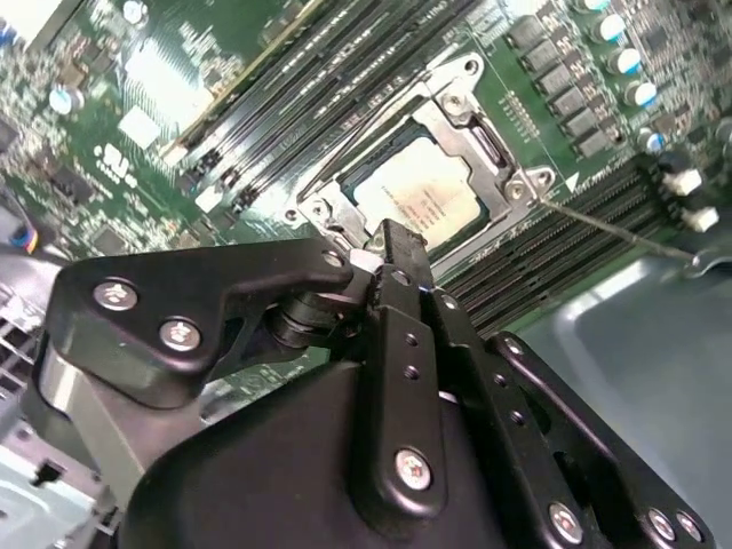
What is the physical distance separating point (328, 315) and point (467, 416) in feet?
0.138

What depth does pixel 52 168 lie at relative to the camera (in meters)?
0.193

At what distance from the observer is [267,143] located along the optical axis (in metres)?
0.185

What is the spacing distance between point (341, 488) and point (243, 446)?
0.59 inches

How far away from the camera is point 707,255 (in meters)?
0.191

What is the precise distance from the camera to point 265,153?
7.39 inches

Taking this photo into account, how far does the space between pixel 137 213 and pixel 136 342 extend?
0.159 metres

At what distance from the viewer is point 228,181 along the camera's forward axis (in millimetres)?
189

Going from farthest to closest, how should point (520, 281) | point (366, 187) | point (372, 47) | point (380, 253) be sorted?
point (520, 281)
point (366, 187)
point (372, 47)
point (380, 253)

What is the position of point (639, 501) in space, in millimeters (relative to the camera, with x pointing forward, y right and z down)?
(82, 51, 42)

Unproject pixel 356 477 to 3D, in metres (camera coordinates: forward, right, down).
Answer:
(0.064, -0.001, 0.029)

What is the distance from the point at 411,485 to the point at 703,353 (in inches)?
6.38

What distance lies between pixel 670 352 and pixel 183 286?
184 millimetres

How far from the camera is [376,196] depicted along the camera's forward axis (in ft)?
0.627

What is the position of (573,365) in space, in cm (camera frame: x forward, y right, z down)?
(20.0, 9.3, 4.2)

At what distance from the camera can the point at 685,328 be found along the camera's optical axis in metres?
0.179

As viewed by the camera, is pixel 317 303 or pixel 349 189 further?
pixel 349 189

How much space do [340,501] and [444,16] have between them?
0.165 metres

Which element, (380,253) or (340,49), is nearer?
(380,253)

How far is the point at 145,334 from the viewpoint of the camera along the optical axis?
0.066 metres

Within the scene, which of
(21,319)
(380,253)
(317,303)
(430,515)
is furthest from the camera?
(21,319)

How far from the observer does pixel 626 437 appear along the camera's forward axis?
164 millimetres

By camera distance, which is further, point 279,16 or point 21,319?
point 21,319
